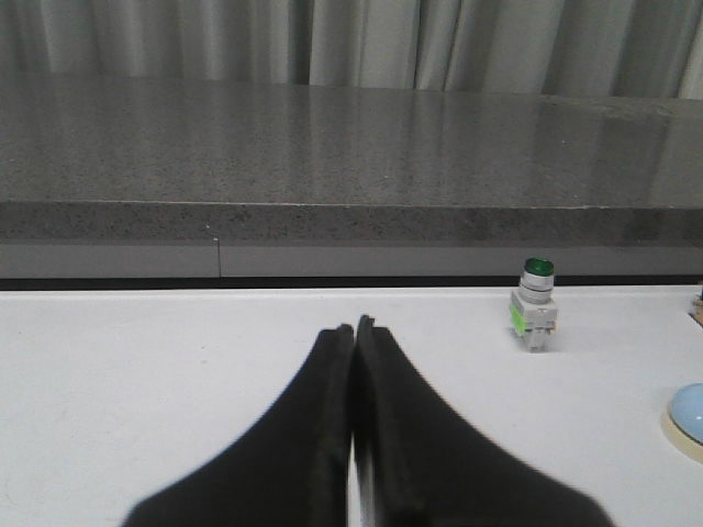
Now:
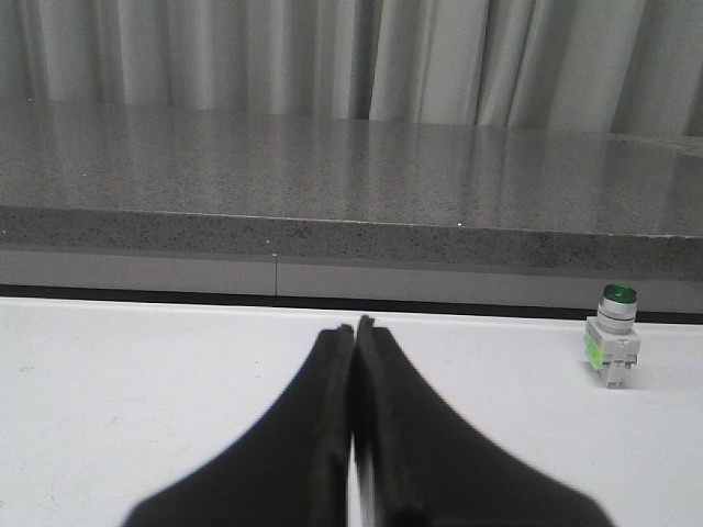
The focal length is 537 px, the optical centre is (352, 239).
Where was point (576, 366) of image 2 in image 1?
[502, 332]
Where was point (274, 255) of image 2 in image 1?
[215, 239]
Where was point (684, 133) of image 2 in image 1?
[610, 92]
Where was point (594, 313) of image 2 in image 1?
[517, 283]
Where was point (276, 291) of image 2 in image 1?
[219, 273]
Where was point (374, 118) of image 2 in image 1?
[313, 82]
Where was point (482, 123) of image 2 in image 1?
[421, 87]
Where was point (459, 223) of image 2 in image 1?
[394, 201]
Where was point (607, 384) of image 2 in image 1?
[530, 349]
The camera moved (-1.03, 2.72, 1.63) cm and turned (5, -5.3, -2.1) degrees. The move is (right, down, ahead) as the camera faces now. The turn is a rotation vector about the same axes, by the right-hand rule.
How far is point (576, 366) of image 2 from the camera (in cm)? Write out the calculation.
Match in image 1: (502, 332)
Lens distortion: small
Corrected for the turn = (502, 332) rotated by (-5, 5.3, 2.1) degrees = (556, 392)
Disparity in y = 392 − 366 = 26 px
Pixels from centre = 392 − 239 = 153 px
Depth = (focal length × move down − pixels from centre × move ahead) ÷ disparity = (537 × 2.72 − 153 × 1.63) ÷ 26 = (1460.64 − 249.39) ÷ 26 = 1211.25 ÷ 26 = 46.6 cm
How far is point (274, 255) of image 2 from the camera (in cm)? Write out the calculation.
Match in image 1: (215, 239)
Lens distortion: small
Corrected for the turn = (215, 239) rotated by (-5, 5.3, 2.1) degrees = (266, 282)
Disparity in y = 282 − 255 = 27 px
Pixels from centre = 282 − 239 = 43 px
Depth = (focal length × move down − pixels from centre × move ahead) ÷ disparity = (537 × 2.72 − 43 × 1.63) ÷ 27 = (1460.64 − 70.09) ÷ 27 = 1390.55 ÷ 27 = 51.5 cm
